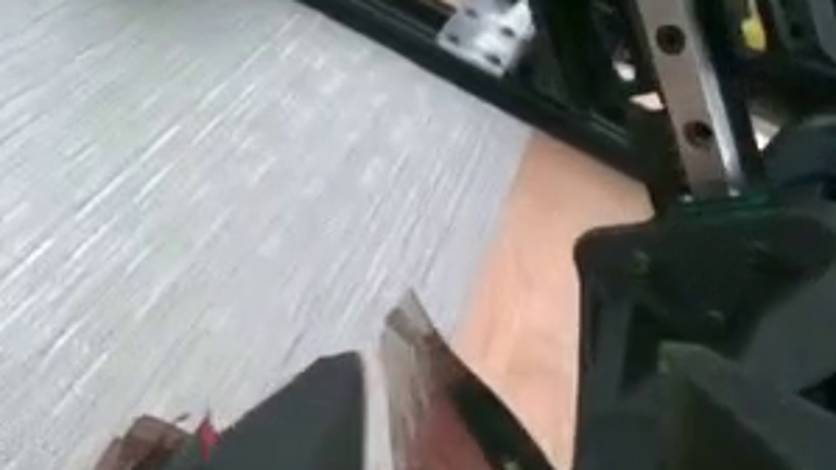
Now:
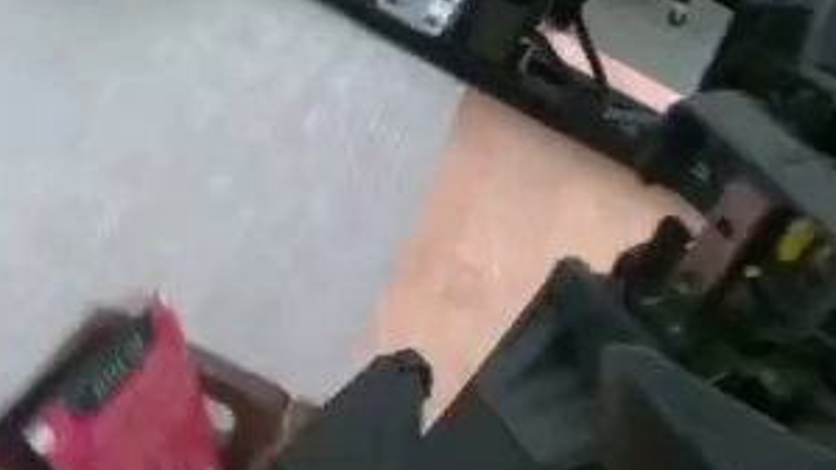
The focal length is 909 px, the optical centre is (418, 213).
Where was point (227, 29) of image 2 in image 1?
[281, 73]
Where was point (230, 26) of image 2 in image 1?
[284, 70]
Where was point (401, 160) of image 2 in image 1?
[464, 215]
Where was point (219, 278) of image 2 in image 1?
[271, 355]
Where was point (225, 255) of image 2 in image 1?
[277, 329]
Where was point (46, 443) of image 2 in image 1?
out of view
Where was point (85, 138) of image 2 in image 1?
[130, 198]
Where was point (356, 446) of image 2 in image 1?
on the gripper
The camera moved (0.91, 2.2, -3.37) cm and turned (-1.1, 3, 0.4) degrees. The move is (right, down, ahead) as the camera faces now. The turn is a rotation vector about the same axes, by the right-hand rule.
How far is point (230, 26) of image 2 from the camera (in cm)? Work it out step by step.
Same point in image 1: (284, 70)
Lens distortion: small
With the camera's turn undone = (284, 70) rotated by (1.1, -3, -0.4) degrees = (233, 52)
Parallax in y = 52 − 26 = 26 px
Pixels from centre = 52 − 213 = -161 px
Depth = (focal length × move down − pixels from centre × move ahead) / parallax = (909 × 2.2 − (-161) × (-3.37)) / 26 = (1999.8 − 542.57) / 26 = 1457.23 / 26 = 56.0 cm
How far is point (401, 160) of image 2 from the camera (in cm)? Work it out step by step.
Same point in image 1: (464, 215)
Lens distortion: small
With the camera's turn undone = (464, 215) rotated by (1.1, -3, -0.4) degrees = (416, 197)
Parallax in y = 197 − 160 = 37 px
Pixels from centre = 197 − 213 = -16 px
Depth = (focal length × move down − pixels from centre × move ahead) / parallax = (909 × 2.2 − (-16) × (-3.37)) / 37 = (1999.8 − 53.92) / 37 = 1945.88 / 37 = 52.6 cm
